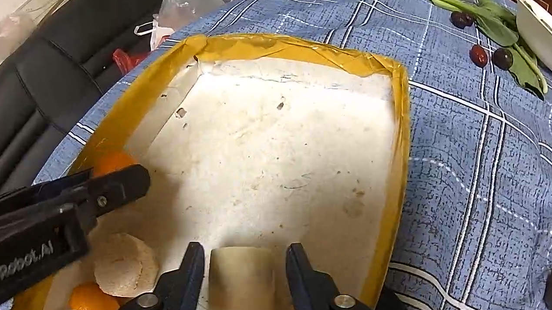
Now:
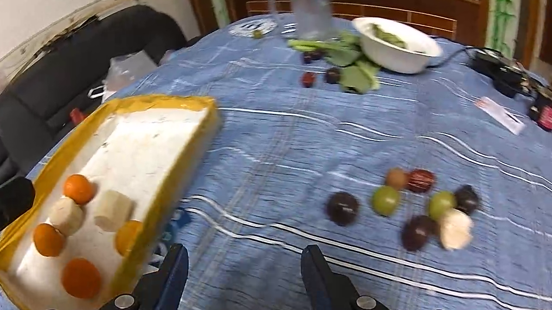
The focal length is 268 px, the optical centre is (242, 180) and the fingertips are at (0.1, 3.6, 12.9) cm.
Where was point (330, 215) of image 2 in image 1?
[550, 300]
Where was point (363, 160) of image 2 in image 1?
out of view
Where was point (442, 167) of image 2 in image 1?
out of view
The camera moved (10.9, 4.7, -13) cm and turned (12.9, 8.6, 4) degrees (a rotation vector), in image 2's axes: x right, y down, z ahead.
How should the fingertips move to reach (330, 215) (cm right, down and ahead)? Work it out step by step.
Match in image 1: (550, 300)
Lens distortion: too large to triangulate
Depth by eye ≈ 19.8 cm
Right of the camera ≈ 6.8 cm
Down from the camera ≈ 2.7 cm
Offset = (right, down, depth) − fingertips = (6.8, 2.7, 19.8) − (0.1, 3.6, 12.9) = (6.7, -0.9, 6.9) cm
Between the fingers? no
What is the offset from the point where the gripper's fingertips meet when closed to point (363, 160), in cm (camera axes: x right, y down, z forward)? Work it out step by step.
Match in image 1: out of view, so can't triangulate
Depth by eye ≈ 23.5 cm
Right of the camera ≈ 11.4 cm
Down from the camera ≈ -1.8 cm
Offset = (right, down, depth) − fingertips = (11.4, -1.8, 23.5) − (0.1, 3.6, 12.9) = (11.3, -5.4, 10.6) cm
Between the fingers? no
